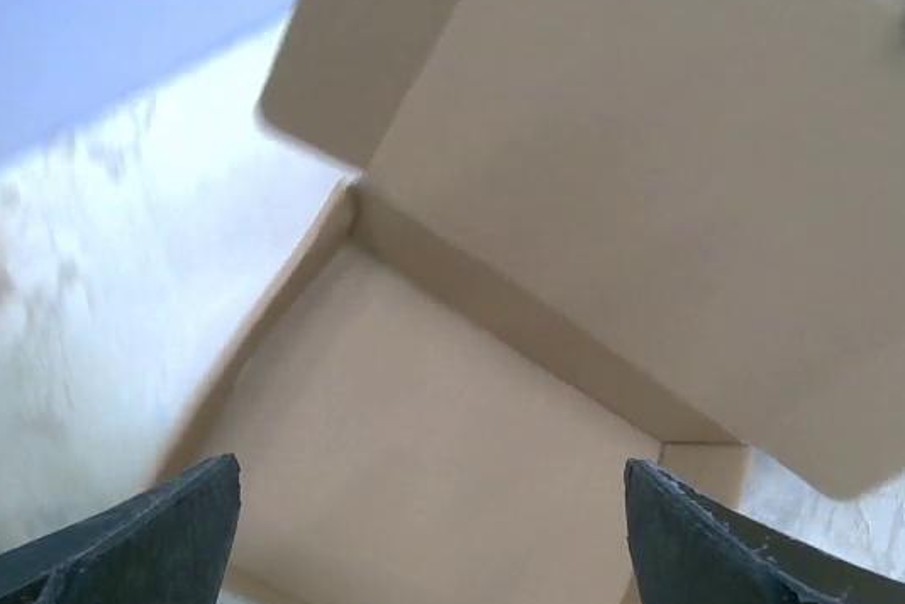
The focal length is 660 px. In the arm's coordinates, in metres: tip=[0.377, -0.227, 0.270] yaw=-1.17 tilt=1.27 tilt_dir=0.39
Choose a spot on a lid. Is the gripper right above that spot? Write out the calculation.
Lid: pixel (692, 173)
Where the gripper would land: (429, 588)
Offset right in the picture ≈ 0.105 m
Offset up in the picture ≈ 0.143 m
Picture right, in the arm's axes = (cos(yaw), sin(yaw)) = (cos(-1.17), sin(-1.17)) = (0.390, -0.921)
Picture up, in the arm's axes = (-sin(yaw), cos(yaw)) = (0.921, 0.390)
Move = offset right · picture right + offset up · picture up = 0.105 · (0.390, -0.921) + 0.143 · (0.921, 0.390) = (0.173, -0.041) m
Goal = tip + move = (0.377, -0.227) + (0.173, -0.041) = (0.550, -0.268) m
Length of the move = √(0.173² + (-0.041)²) = 0.178 m
Lined up (within 0.02 m)? 0.178 ≥ 0.02, so no
